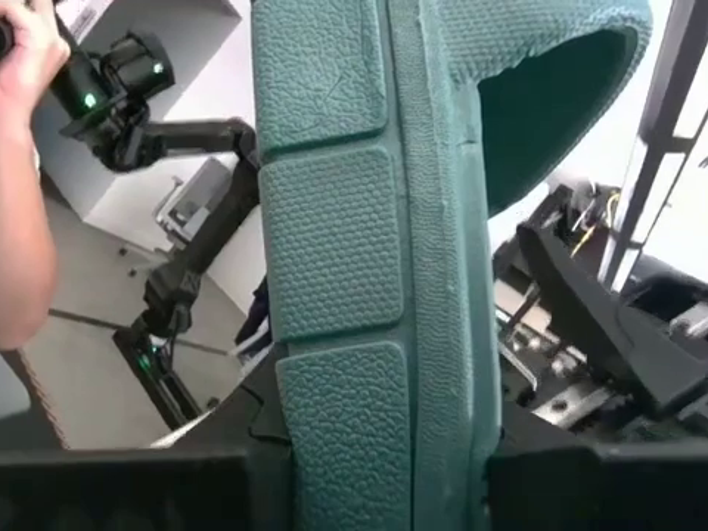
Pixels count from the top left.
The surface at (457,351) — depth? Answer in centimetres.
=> 6.5 centimetres
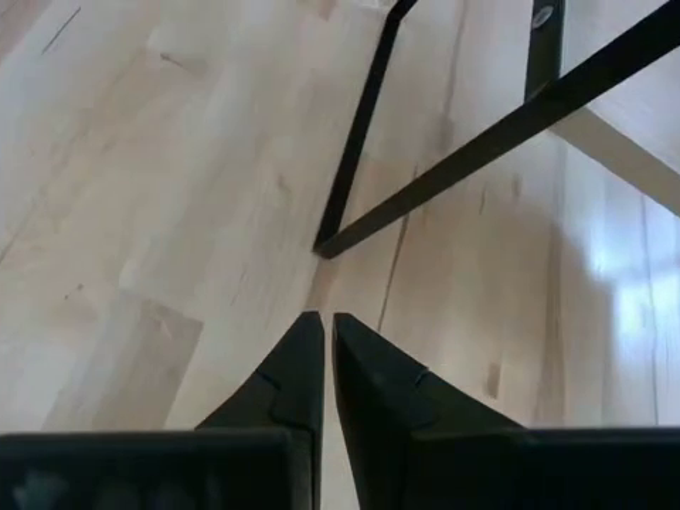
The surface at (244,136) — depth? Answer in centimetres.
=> 24.9 centimetres
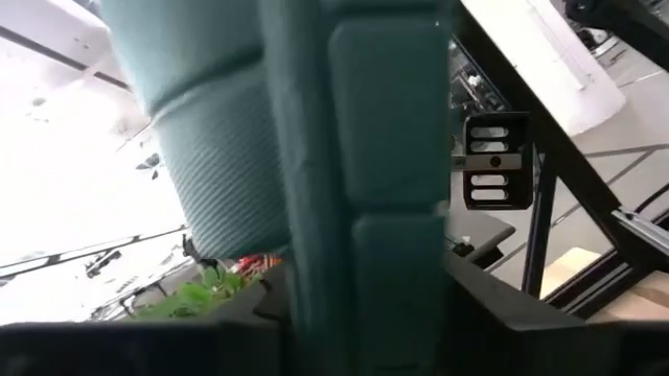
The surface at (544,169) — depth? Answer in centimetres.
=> 50.8 centimetres
